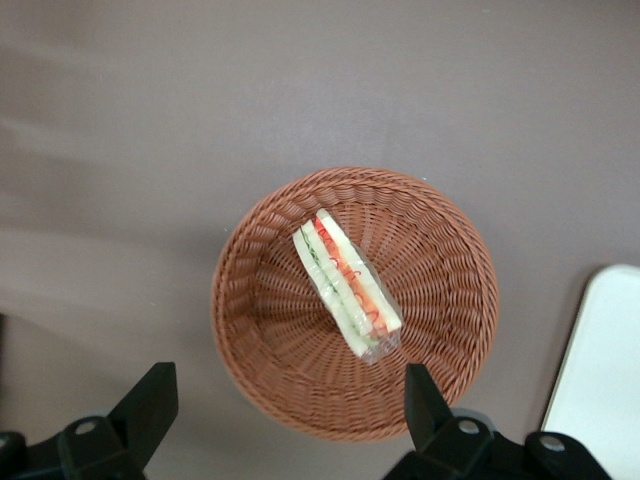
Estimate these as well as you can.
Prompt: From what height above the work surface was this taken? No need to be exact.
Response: It's 434 mm up.

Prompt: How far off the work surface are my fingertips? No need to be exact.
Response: The tips are 280 mm up.

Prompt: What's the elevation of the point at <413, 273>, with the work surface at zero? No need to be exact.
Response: It's 17 mm up.

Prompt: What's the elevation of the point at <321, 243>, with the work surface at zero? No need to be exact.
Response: Its height is 58 mm.

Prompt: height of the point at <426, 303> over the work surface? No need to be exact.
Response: It's 16 mm up.

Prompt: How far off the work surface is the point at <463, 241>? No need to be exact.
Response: It's 52 mm up.

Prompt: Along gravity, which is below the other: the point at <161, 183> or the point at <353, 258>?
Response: It's the point at <161, 183>.

